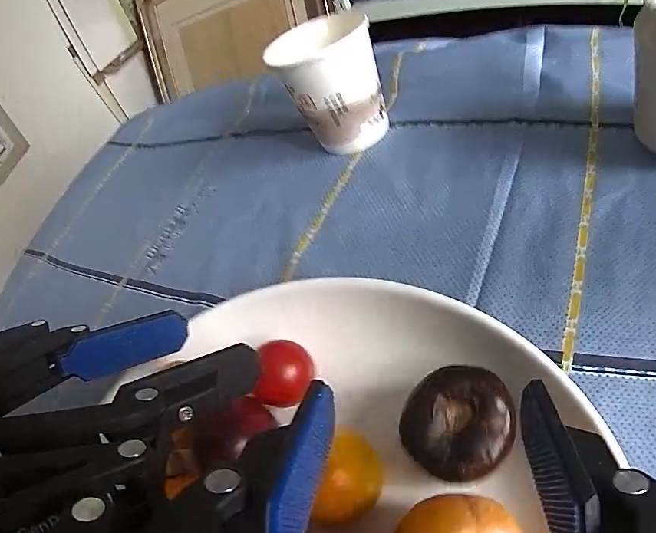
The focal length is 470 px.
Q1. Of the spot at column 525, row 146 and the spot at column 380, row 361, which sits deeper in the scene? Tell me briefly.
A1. The spot at column 525, row 146 is farther.

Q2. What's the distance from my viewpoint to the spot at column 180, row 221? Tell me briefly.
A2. It's roughly 36.3 cm from the lens.

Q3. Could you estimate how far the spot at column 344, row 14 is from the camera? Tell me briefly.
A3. It's about 29.8 cm away.

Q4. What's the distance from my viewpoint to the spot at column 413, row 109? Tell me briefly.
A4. 33.1 cm from the camera.

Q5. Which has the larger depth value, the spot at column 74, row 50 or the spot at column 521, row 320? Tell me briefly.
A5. The spot at column 74, row 50 is the farther one.

